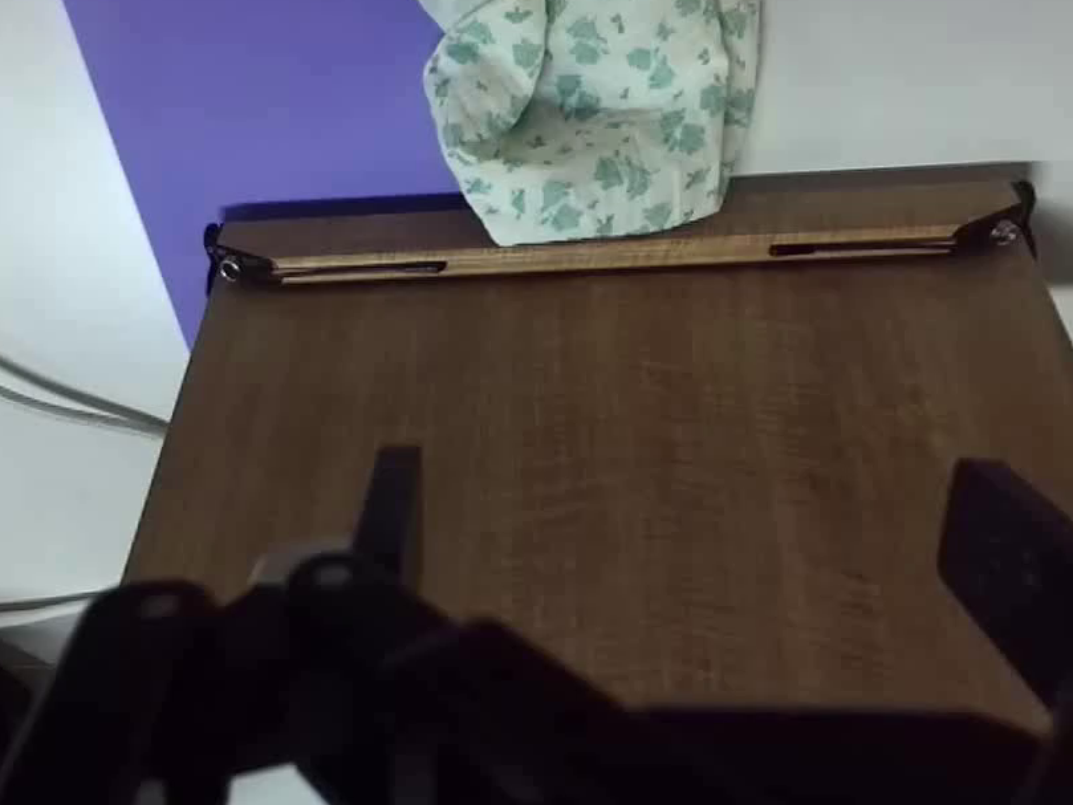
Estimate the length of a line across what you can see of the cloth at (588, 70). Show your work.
Real size ≈ 15.2 cm
Edges: (425, 70), (755, 70)
Size in pixels = 755 − 425 = 330 px
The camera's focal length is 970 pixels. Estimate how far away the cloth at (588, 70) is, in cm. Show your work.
Distance from the camera = focal length × real size ÷ size in pixels = 970 × 15.2 ÷ 330 = 44.7 cm
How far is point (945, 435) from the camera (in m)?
0.39
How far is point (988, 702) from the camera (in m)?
0.33
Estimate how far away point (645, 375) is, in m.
0.43
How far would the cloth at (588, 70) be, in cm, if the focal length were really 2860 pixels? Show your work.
Distance from the camera = focal length × real size ÷ size in pixels = 2860 × 15.2 ÷ 330 = 131.7 cm
